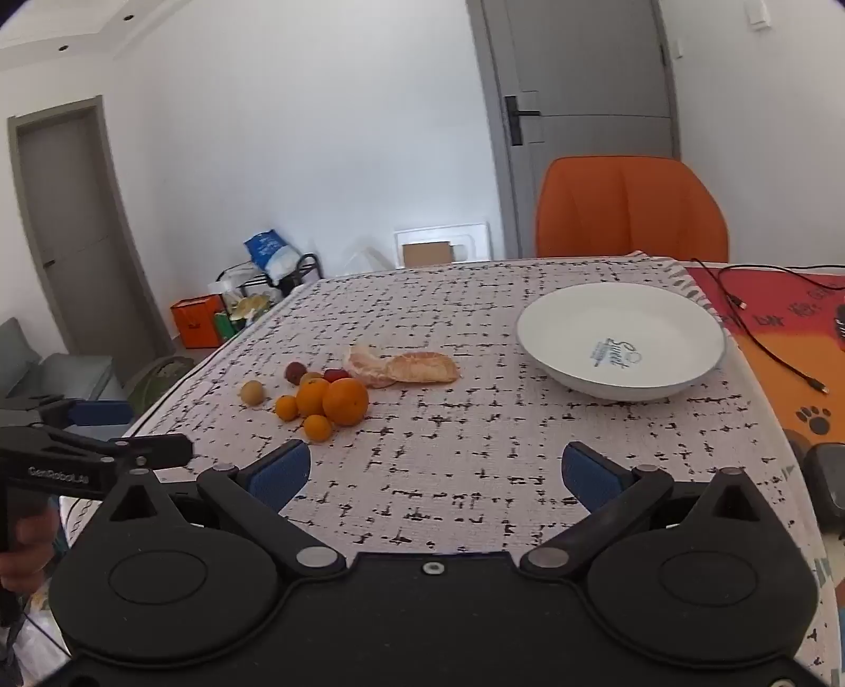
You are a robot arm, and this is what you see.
1. If you use the white plate located at (611, 340) as a reference, is the larger orange located at (344, 401) on the left or the right in the photo?
Left
2. Does the larger orange located at (344, 401) have a width below 2 centimeters?
No
